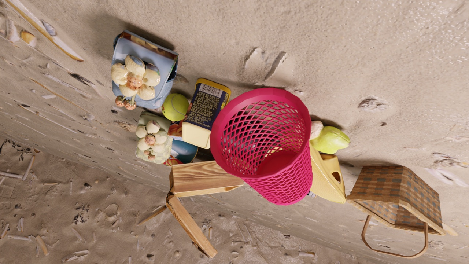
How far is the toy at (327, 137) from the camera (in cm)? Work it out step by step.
Edges: (309, 139), (350, 139)
Real size ≈ 8.5 cm
Apparent size = 350 − 309 = 41 px
Focal length ≈ 340 px
Distance from the camera = focal length × real size ÷ apparent size = 340 × 8.5 ÷ 41 = 70.5 cm
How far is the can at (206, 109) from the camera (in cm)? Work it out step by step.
Edges: (215, 82), (193, 145)
Real size ≈ 14.4 cm
Apparent size = √((215 − 193)² + (145 − 82)²) = 67 px
Distance from the camera = focal length × real size ÷ apparent size = 340 × 14.4 ÷ 67 = 73.1 cm
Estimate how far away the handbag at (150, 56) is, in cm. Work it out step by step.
Edges: (112, 58), (172, 86)
Real size ≈ 12.6 cm
Apparent size = √((172 − 112)² + (86 − 58)²) = 66 px
Distance from the camera = focal length × real size ÷ apparent size = 340 × 12.6 ÷ 66 = 64.9 cm
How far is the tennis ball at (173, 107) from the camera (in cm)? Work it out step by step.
Edges: (175, 93), (175, 121)
Real size ≈ 6.6 cm
Apparent size = 121 − 93 = 28 px
Distance from the camera = focal length × real size ÷ apparent size = 340 × 6.6 ÷ 28 = 80.1 cm
